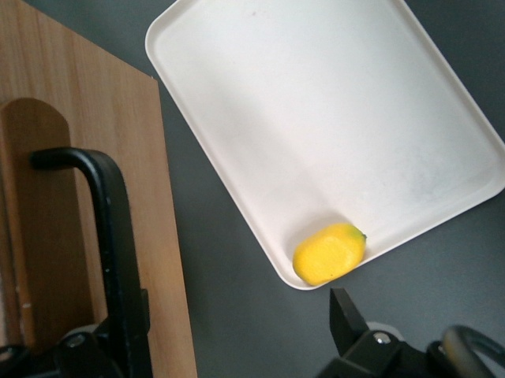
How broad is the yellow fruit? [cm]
5
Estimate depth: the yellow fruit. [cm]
31
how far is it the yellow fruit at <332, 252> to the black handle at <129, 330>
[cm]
23
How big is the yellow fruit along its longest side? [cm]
8
